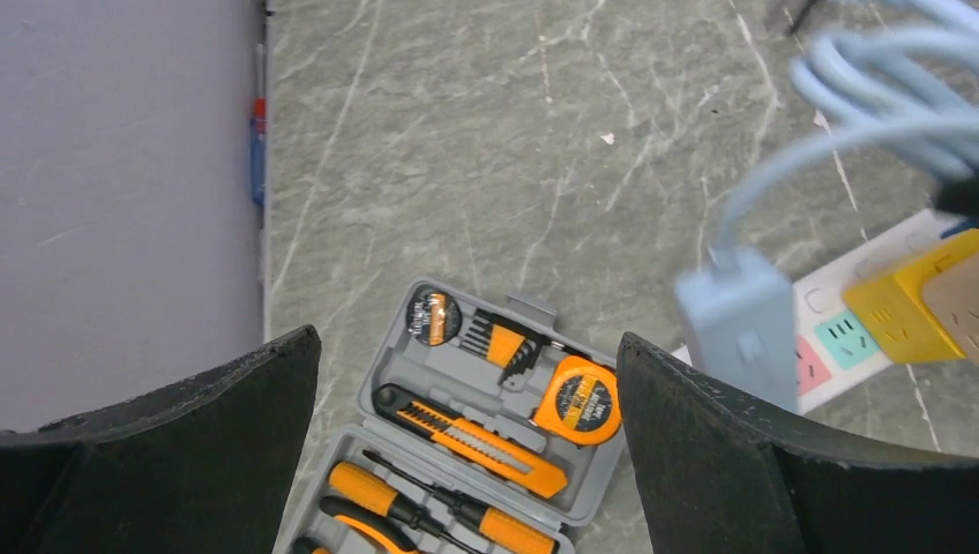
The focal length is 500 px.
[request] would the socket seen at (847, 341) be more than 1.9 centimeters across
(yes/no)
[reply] Yes
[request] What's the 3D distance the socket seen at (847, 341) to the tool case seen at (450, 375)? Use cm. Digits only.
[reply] 28.8
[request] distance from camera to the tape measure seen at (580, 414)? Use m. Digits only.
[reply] 0.363
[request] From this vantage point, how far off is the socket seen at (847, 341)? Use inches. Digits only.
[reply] 13.6
